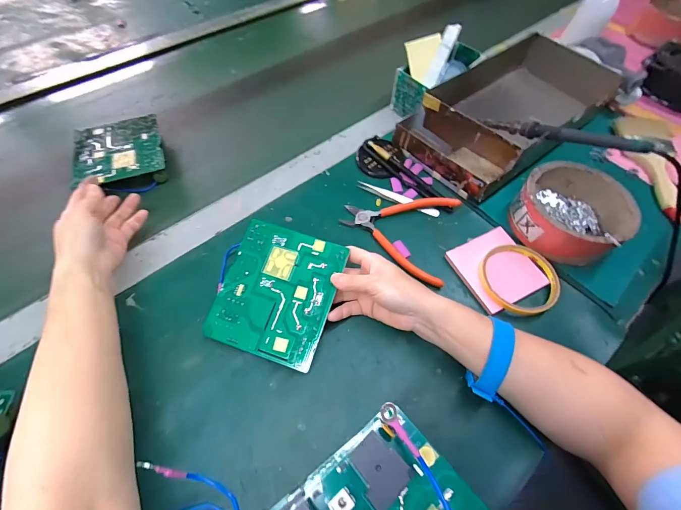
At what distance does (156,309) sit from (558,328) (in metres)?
0.433

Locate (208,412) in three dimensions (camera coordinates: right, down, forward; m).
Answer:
(-0.122, 0.146, 0.298)

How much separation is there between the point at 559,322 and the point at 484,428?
0.146 m

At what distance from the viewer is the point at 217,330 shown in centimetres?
32.1

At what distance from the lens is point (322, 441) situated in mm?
292

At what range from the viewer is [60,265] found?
291 mm

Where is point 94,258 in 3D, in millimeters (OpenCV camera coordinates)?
(-236, 4, 308)

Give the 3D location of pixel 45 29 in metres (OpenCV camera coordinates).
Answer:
(-0.600, -0.459, 0.655)

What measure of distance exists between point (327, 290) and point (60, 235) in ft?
0.845

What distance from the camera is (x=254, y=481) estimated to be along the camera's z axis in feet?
0.893

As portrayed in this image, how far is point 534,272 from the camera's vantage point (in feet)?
1.227

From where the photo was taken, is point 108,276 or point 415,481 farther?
point 108,276

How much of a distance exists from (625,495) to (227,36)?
87.1 centimetres

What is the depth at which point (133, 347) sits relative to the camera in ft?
1.061

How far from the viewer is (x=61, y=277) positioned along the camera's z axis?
0.286 meters

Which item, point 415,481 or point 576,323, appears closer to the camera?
point 415,481

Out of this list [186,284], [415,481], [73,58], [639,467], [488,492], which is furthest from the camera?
[73,58]

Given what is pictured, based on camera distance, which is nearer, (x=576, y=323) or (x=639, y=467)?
(x=639, y=467)

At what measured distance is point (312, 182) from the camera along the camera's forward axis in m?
0.449

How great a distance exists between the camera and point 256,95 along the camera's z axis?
566 mm

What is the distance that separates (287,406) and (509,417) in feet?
0.674

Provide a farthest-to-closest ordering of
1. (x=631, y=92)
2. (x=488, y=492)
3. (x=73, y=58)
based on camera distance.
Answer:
1. (x=73, y=58)
2. (x=631, y=92)
3. (x=488, y=492)

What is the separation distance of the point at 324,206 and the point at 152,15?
641 mm
